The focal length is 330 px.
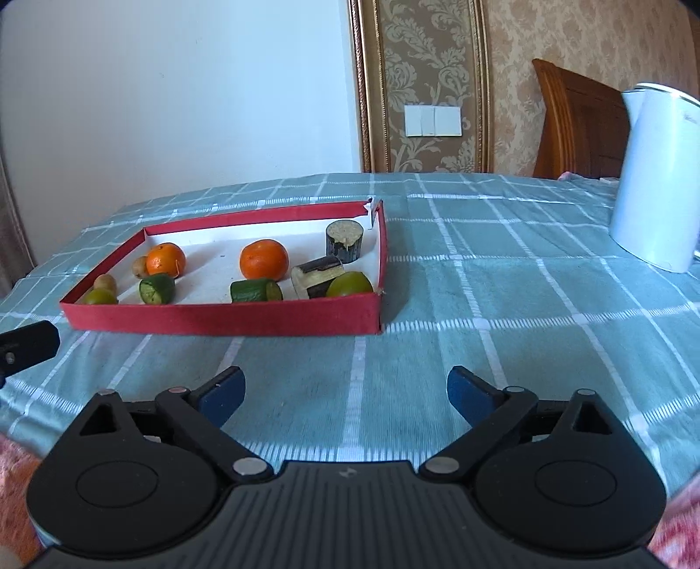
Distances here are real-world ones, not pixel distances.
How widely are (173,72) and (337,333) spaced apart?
92.0 centimetres

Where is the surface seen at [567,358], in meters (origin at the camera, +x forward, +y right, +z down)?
(0.187, 0.153, 0.047)

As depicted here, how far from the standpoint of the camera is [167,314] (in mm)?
221

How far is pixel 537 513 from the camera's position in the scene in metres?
0.038

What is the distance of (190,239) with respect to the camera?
39.2 centimetres

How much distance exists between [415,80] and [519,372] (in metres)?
0.840

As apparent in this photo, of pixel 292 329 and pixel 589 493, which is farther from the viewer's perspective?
pixel 292 329

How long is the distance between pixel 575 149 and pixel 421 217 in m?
0.872

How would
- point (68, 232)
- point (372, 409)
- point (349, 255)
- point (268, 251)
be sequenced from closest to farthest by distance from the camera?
point (372, 409) → point (268, 251) → point (349, 255) → point (68, 232)

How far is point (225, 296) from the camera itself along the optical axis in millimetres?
284

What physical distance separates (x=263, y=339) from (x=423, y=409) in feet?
0.406

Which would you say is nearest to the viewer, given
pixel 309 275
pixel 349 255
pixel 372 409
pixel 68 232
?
pixel 372 409

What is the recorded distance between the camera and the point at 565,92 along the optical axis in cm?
76.8

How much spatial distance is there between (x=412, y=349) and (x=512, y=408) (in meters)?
0.137

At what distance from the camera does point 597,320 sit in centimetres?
21.4

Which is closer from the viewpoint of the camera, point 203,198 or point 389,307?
point 389,307

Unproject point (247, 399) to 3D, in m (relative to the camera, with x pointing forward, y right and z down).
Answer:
(0.186, -0.061, 0.066)

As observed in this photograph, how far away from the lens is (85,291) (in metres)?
0.275

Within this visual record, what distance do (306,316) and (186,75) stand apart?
88.6 centimetres

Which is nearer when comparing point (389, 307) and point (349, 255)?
point (389, 307)

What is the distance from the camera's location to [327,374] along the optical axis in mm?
201

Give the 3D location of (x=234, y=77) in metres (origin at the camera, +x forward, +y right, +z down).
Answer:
(0.724, -0.312, -0.591)

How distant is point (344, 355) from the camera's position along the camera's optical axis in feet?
0.706
